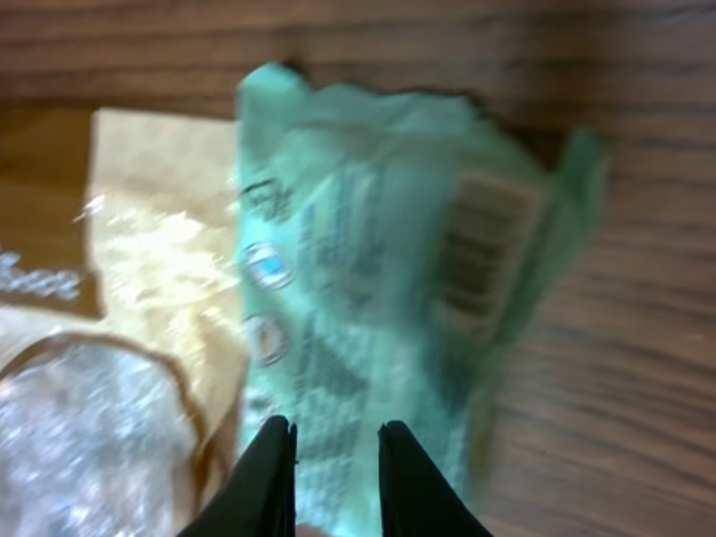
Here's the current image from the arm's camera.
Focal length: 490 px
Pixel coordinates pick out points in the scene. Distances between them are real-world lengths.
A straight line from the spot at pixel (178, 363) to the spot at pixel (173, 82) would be 3.3 in long.
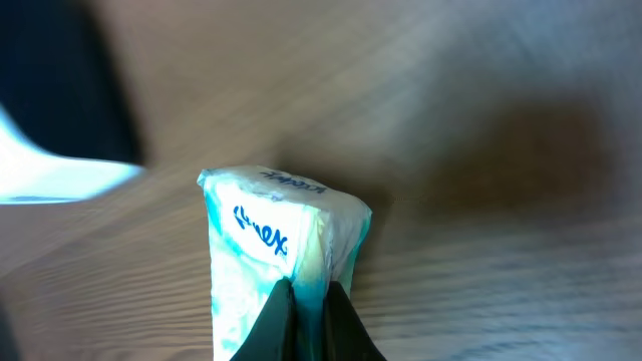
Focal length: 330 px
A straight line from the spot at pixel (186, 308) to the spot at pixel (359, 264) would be 4.7 in long.
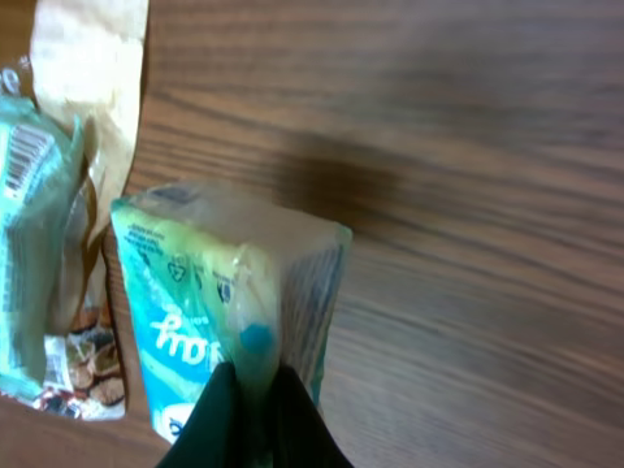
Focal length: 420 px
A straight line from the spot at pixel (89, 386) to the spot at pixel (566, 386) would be 8.4 in long.
